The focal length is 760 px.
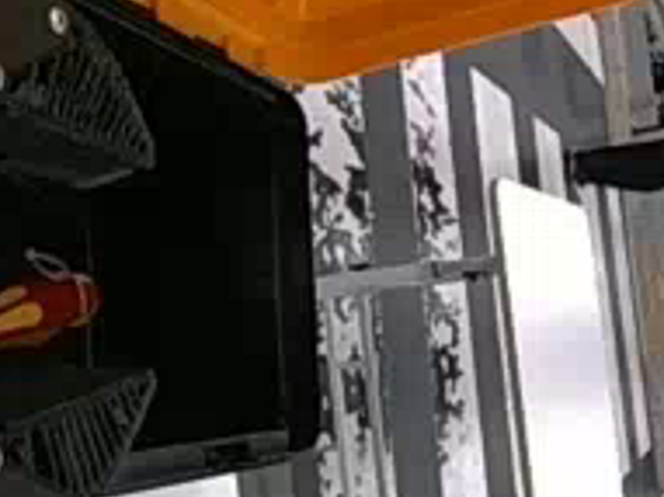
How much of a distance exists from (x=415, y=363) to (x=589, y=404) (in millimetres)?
1134

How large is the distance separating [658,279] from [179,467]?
289.74 inches

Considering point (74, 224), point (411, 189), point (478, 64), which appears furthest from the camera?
point (478, 64)

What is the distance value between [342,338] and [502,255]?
3.436 ft

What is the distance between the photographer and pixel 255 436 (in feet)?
1.107

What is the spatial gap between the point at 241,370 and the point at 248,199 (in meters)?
0.087

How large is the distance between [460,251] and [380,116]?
725 millimetres

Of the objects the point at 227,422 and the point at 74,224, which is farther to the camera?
the point at 74,224

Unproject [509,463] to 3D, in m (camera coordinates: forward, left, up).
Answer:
(3.084, -0.745, -0.906)

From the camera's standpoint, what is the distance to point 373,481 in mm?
2111

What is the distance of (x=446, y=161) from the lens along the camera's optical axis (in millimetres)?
2964

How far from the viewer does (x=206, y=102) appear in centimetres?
37.4

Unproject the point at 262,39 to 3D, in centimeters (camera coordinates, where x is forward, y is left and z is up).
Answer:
(37.9, 3.3, 10.3)

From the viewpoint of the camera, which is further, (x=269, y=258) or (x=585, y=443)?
(x=585, y=443)

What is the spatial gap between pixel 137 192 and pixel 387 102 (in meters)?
2.239

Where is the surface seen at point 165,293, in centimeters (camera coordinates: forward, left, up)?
(40.5, 8.7, -2.4)

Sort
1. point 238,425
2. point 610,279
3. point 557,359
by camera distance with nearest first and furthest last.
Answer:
point 238,425 < point 557,359 < point 610,279

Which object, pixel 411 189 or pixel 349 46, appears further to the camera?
pixel 411 189

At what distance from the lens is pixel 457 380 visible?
274.9cm

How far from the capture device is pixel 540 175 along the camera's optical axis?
413.2 centimetres

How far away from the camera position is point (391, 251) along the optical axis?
2444 mm

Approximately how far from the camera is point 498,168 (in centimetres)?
351.5

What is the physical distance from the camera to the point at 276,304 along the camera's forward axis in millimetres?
381
